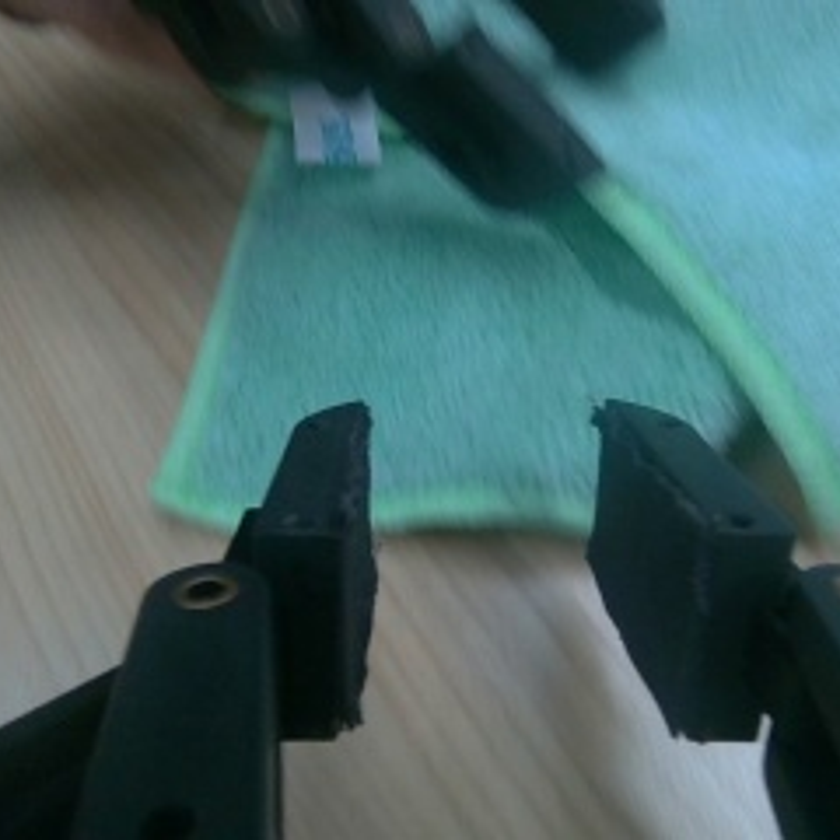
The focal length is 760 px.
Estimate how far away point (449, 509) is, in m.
0.135
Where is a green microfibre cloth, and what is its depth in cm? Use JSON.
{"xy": [726, 120], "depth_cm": 17.0}
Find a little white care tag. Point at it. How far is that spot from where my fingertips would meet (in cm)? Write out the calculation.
Where the fingertips would meet: pixel (478, 463), depth ≈ 11.2 cm
Little white care tag: pixel (334, 124), depth ≈ 15.0 cm
Ahead = object depth − fingertip depth = 15.0 − 11.2 = 3.8 cm
Right of the fingertips ≈ -2.5 cm
Down from the fingertips ≈ -6.5 cm
Distance = √(ahead² + right² + down²) = √(3.8² + (-2.5)² + (-6.5)²) = 7.9 cm
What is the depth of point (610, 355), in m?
0.138
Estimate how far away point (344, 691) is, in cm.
7.5
